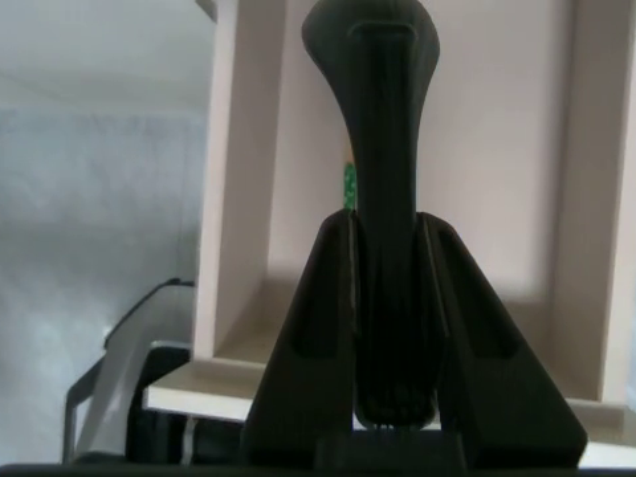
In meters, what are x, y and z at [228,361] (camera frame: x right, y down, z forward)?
(-0.078, 0.108, 0.390)

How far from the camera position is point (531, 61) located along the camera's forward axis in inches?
17.10

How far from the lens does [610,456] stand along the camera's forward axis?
0.277 m

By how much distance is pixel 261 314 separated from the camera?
511 millimetres

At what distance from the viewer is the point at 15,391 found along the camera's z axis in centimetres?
107.3

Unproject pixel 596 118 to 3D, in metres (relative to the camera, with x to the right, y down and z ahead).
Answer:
(0.246, -0.106, 0.360)

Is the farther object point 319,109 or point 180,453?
point 180,453

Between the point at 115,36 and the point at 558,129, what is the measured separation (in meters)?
0.464

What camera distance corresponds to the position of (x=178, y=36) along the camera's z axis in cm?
43.5

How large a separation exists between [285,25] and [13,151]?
0.849 m

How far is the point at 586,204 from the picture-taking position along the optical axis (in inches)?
14.49

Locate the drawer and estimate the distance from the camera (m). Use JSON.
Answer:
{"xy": [244, 199], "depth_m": 0.452}

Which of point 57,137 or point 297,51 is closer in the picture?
point 297,51

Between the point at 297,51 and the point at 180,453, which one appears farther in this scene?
the point at 180,453

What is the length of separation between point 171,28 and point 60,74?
282 mm

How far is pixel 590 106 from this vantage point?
37.4cm

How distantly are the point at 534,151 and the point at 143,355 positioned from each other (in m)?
0.632

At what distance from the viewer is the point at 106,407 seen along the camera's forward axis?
72.4 cm
